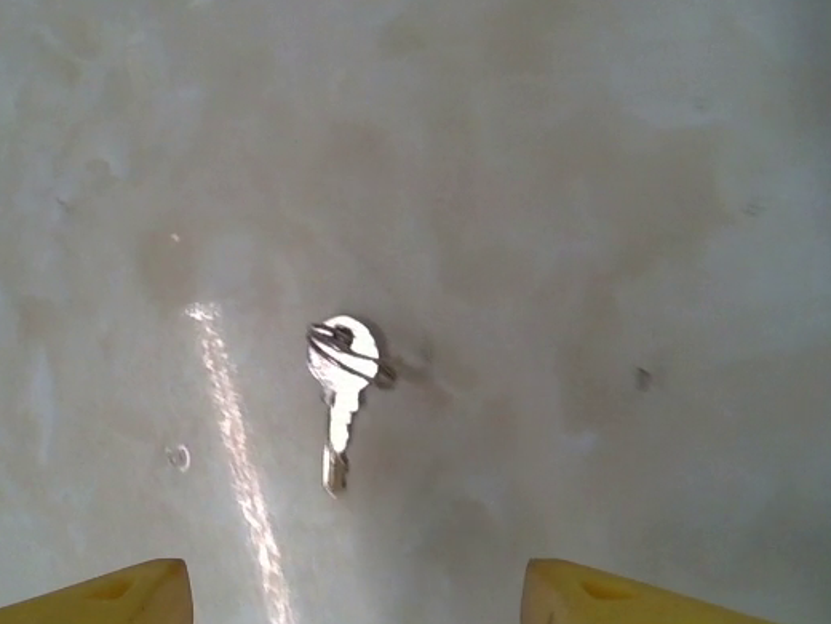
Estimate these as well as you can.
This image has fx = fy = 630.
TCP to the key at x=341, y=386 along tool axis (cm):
5.4
